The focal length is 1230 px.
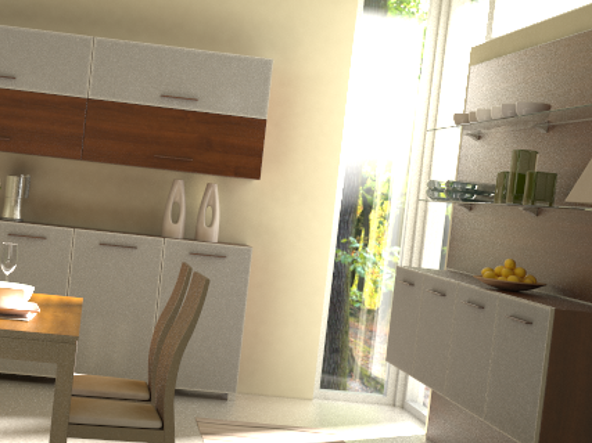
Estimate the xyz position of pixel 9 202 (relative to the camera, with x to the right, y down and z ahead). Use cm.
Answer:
(-185, -12, 783)

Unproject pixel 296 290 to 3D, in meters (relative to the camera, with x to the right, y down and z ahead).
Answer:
(0.00, 0.47, 8.38)

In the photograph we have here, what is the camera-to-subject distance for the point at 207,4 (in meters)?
8.23

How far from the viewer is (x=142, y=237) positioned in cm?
786

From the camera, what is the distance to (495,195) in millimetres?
6035

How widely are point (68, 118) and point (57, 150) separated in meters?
0.21

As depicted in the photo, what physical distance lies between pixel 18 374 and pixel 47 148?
5.03 ft

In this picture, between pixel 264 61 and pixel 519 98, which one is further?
pixel 264 61

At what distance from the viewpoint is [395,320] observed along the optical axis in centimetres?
711

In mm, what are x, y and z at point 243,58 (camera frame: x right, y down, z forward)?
(-341, -1047, 7932)

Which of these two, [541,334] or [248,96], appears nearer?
[541,334]

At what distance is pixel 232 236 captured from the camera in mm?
8300

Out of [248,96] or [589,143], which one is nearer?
[589,143]

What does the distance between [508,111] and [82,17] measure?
3.32 meters

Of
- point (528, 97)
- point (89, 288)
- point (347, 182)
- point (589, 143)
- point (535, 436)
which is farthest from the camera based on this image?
point (347, 182)

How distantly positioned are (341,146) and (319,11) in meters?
0.92

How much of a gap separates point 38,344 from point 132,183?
13.3 ft

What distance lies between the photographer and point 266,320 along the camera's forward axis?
27.4 feet

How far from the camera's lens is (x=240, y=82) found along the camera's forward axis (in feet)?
26.0

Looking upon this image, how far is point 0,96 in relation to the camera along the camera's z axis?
25.2 feet

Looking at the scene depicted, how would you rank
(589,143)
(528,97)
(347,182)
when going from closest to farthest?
1. (589,143)
2. (528,97)
3. (347,182)

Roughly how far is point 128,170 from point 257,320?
134 centimetres

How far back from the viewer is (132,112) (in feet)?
25.7
